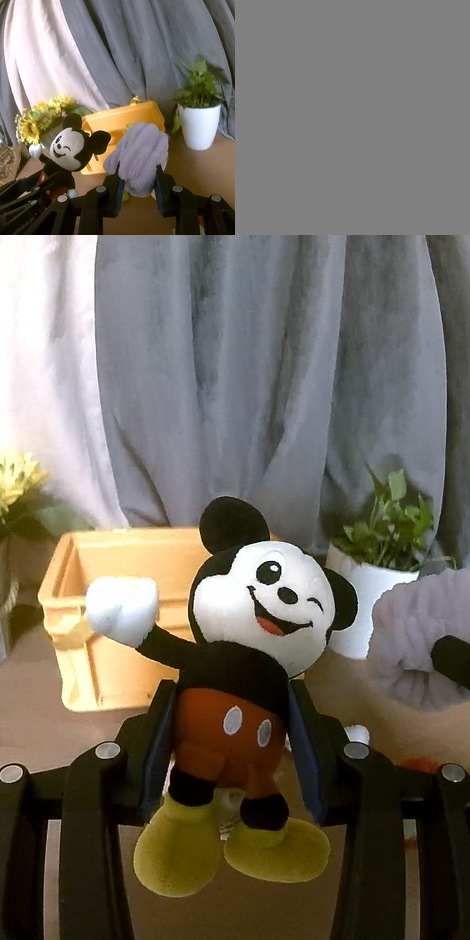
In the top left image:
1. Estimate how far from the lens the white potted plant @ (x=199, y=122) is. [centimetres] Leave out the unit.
30
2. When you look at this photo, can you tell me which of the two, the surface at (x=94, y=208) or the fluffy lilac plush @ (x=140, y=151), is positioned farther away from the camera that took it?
fluffy lilac plush @ (x=140, y=151)
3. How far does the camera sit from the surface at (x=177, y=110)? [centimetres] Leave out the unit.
36
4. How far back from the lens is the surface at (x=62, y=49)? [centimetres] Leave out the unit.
47
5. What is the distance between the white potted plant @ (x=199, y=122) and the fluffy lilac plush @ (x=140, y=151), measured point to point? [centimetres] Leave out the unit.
28
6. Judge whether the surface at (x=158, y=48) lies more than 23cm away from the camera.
Yes.
